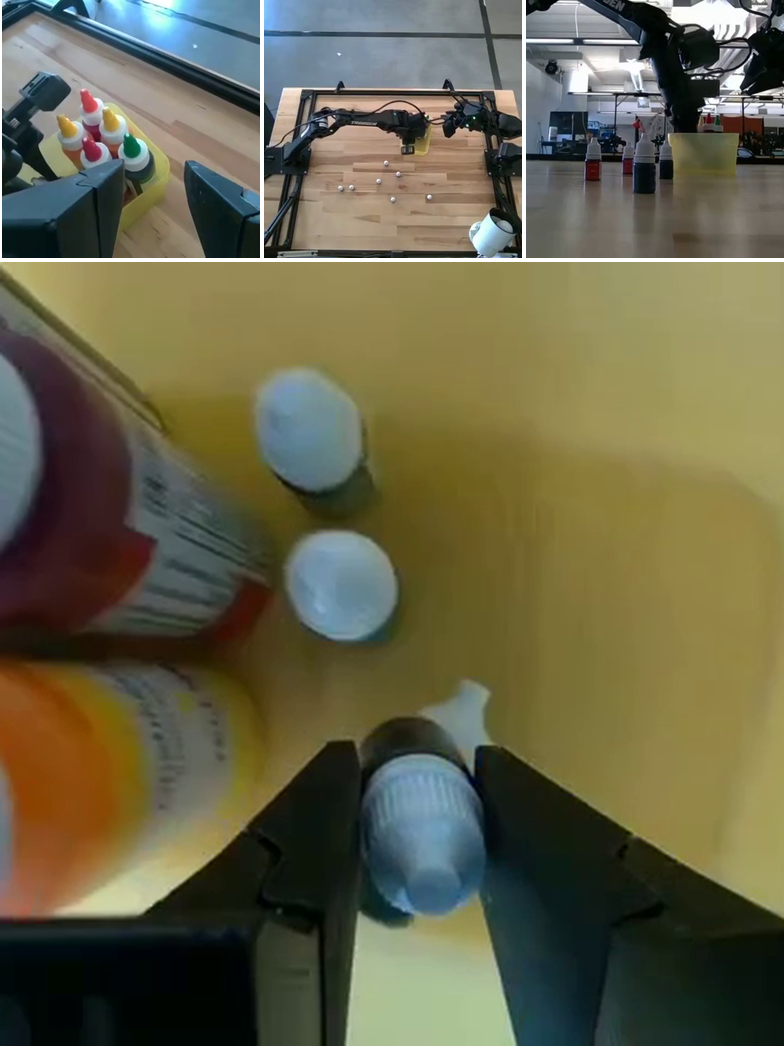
(1) Quick sanity check: is the tray at (621, 546) closer than 10 centimetres to the end effector tips? Return a boolean.
Solution: True
(2) How far is the tiny food coloring bottle at (423, 822) laterally from where the fingertips are?
Solution: 0.3 centimetres to the left.
